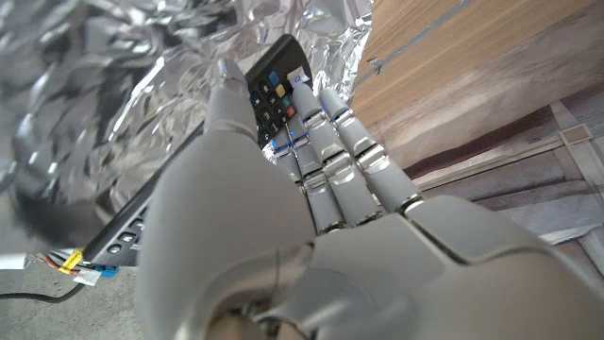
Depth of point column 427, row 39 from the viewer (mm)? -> 305 mm
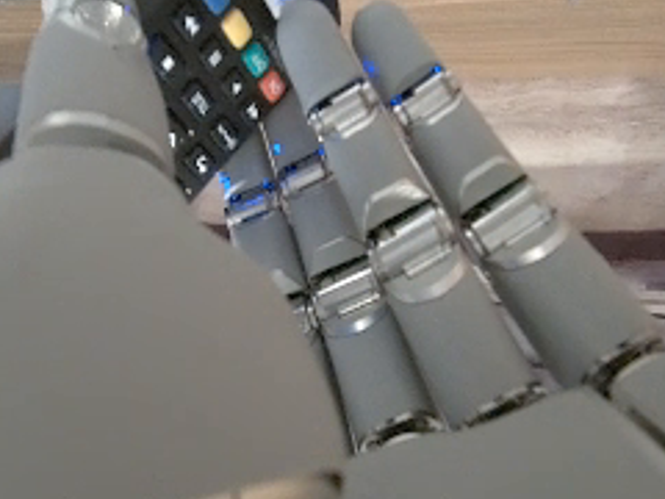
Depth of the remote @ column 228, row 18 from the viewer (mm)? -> 132 mm
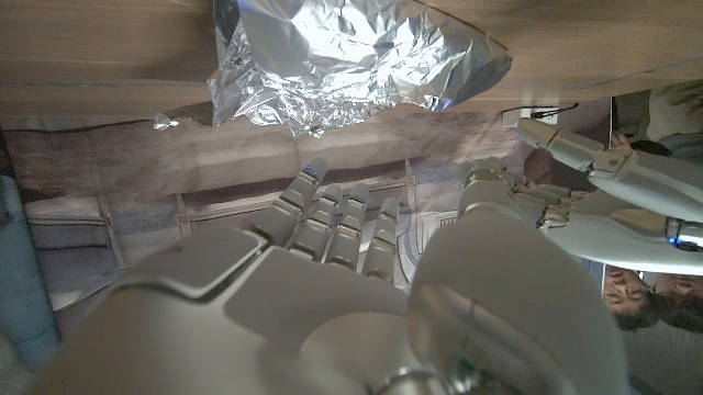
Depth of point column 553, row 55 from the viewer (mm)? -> 324 mm
